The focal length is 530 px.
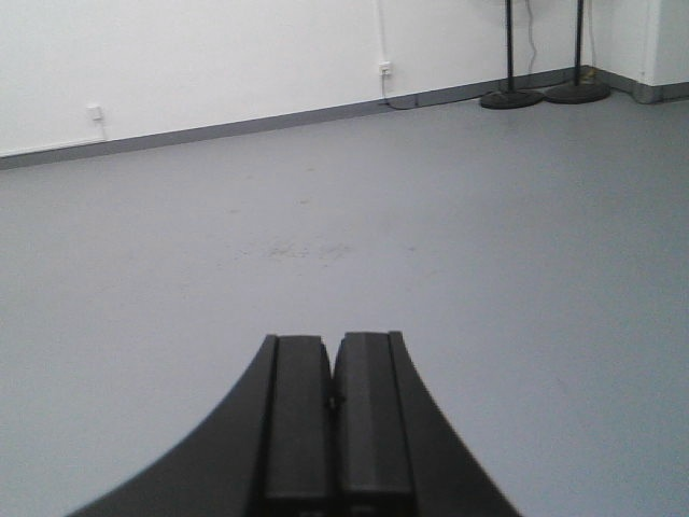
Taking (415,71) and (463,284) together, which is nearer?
(463,284)

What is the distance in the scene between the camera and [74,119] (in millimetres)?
3641

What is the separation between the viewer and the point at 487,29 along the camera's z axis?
3.480m

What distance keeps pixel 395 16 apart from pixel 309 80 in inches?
26.91

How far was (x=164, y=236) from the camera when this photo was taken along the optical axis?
2.359 meters

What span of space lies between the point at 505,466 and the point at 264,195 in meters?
1.814

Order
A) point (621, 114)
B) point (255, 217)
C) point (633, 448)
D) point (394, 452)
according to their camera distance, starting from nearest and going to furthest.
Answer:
point (394, 452) → point (633, 448) → point (255, 217) → point (621, 114)

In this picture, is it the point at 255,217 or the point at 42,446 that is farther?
the point at 255,217

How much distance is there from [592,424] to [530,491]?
0.233 metres

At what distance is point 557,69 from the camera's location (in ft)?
11.723

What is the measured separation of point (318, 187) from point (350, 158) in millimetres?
406

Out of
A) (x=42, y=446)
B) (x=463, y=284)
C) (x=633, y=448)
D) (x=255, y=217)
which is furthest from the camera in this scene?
(x=255, y=217)

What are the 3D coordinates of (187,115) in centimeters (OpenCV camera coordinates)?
(-99.7, -83.5, 365.8)

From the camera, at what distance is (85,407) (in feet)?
4.696

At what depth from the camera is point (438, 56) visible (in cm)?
355.0

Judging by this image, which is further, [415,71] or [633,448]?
[415,71]

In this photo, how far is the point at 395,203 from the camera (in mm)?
2329

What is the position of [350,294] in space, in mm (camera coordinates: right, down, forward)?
(56, 188, 1736)

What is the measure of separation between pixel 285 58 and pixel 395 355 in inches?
141.91

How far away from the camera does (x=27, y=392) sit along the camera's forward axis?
1523 mm

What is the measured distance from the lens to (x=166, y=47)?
3.461 metres

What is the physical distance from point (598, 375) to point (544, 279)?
1.394ft

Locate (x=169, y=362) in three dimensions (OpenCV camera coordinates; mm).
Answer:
(-476, 364, 1555)
